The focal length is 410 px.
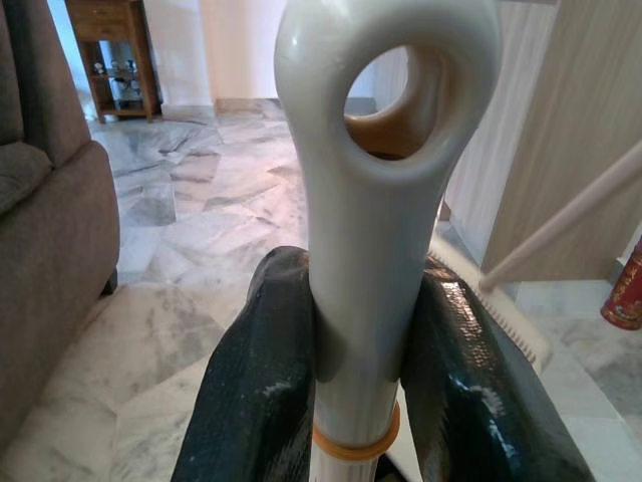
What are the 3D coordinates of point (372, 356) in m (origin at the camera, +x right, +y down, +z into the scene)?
(0.009, 0.022, 0.077)

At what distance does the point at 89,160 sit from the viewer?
950 millimetres

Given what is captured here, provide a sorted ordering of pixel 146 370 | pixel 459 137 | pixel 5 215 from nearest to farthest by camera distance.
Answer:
pixel 459 137, pixel 5 215, pixel 146 370

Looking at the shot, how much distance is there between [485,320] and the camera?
72 millimetres

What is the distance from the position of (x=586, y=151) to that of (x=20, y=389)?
1.365 metres

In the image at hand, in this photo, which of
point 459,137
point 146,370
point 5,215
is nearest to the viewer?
point 459,137

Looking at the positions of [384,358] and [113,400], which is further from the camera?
[113,400]

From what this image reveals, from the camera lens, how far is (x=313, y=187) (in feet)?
0.209

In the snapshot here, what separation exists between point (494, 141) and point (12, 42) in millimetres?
1150

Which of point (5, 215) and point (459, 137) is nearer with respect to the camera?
point (459, 137)

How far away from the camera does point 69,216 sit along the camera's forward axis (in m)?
0.864

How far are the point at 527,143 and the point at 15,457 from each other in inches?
52.42

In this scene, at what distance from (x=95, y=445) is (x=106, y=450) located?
0.095ft

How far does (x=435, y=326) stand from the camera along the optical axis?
0.070 m

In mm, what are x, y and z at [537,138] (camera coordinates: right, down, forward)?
(525, -258, 1020)

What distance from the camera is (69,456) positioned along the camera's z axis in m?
0.813

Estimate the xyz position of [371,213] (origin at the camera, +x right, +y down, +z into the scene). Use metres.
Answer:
(0.007, -0.004, 0.060)

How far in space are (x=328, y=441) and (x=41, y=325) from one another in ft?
2.946

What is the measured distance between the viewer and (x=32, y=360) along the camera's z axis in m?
0.771

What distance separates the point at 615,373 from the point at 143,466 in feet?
3.577

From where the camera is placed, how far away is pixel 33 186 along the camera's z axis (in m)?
0.791

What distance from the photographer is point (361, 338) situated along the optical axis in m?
0.074

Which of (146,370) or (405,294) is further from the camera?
(146,370)
